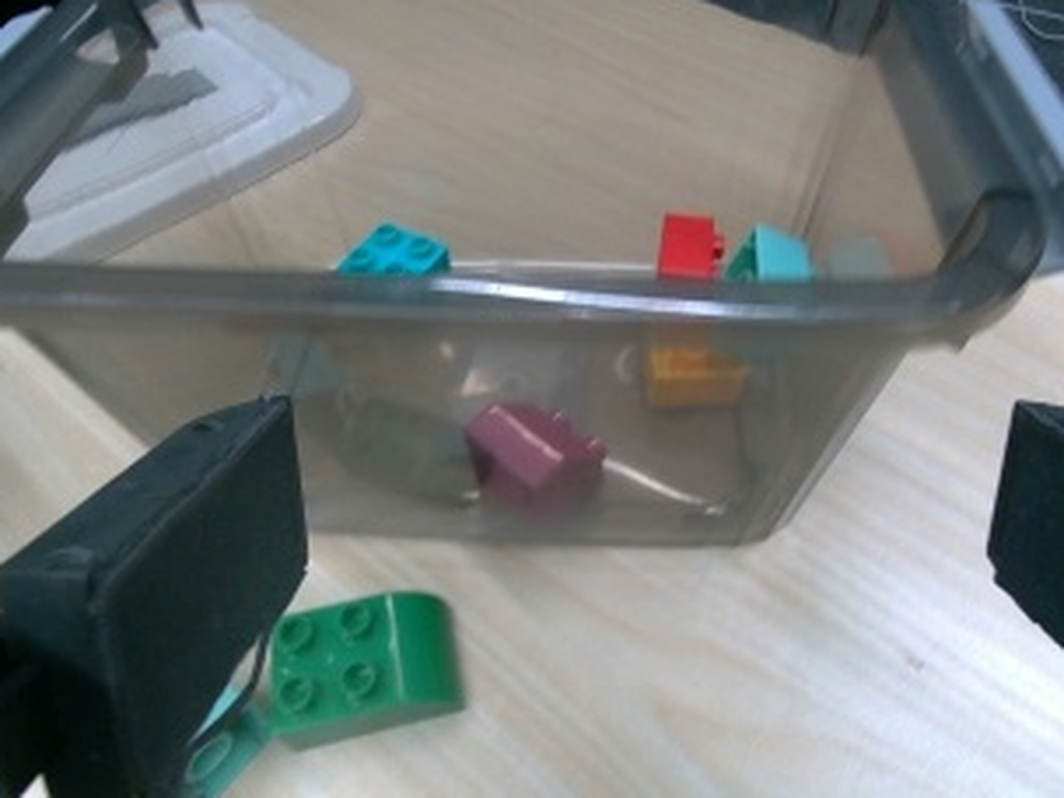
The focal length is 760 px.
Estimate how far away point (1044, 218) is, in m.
0.146
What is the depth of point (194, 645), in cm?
6.7
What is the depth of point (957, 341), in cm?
13.6
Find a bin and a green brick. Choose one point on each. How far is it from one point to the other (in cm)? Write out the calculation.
Bin: pixel (985, 236), depth: about 14.2 cm
Green brick: pixel (362, 659), depth: about 20.2 cm
Gap in the image plane: about 16.8 cm
Depth gap = 20.2 - 14.2 = 6.0 cm
Straight-line distance = sqrt(gap in the image plane^2 + depth gap^2) = sqrt(16.8^2 + 6.0^2) = 17.8 cm
